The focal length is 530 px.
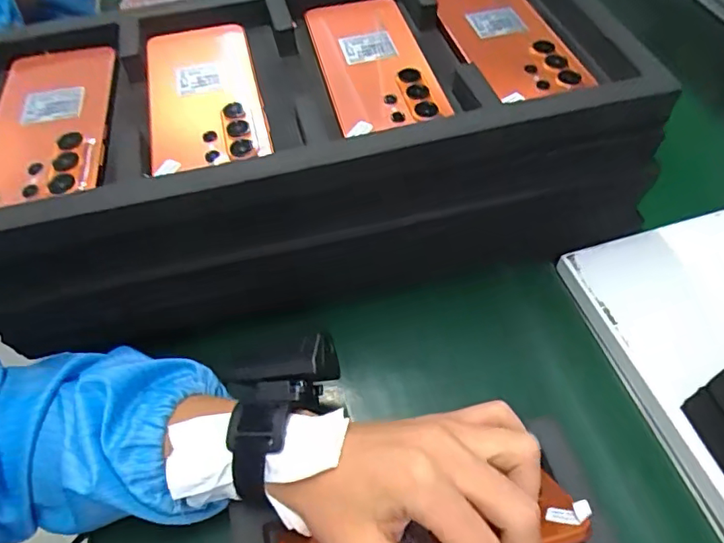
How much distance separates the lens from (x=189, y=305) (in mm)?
380

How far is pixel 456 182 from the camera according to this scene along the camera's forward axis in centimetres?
35.4

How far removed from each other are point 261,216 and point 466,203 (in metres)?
0.14

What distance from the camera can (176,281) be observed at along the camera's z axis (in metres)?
0.36

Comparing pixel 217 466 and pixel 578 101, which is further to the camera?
pixel 578 101

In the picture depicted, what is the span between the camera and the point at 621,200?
402 millimetres

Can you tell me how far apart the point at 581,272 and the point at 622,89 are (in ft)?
0.52

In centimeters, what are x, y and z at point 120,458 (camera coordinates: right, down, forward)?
(-14.0, 10.8, 30.4)

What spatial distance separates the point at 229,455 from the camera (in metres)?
0.30

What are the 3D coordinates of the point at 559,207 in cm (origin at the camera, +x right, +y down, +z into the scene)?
(14.5, -4.7, 39.0)

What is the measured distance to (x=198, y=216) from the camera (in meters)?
0.32

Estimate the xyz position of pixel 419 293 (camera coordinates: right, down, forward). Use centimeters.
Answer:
(4.7, 1.8, 43.5)

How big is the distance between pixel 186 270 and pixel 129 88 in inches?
6.26

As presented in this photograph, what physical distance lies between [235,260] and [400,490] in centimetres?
18.8

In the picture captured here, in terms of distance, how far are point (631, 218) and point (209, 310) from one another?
343 millimetres

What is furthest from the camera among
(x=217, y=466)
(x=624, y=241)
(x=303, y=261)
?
(x=624, y=241)

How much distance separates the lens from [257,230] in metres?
0.35

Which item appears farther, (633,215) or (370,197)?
(633,215)

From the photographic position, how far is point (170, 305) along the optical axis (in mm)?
375

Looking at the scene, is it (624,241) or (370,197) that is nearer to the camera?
(370,197)

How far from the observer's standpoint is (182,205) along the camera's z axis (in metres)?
0.31

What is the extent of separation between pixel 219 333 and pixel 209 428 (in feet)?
0.37

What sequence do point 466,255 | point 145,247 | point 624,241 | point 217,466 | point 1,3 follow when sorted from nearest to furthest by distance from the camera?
1. point 217,466
2. point 145,247
3. point 466,255
4. point 624,241
5. point 1,3
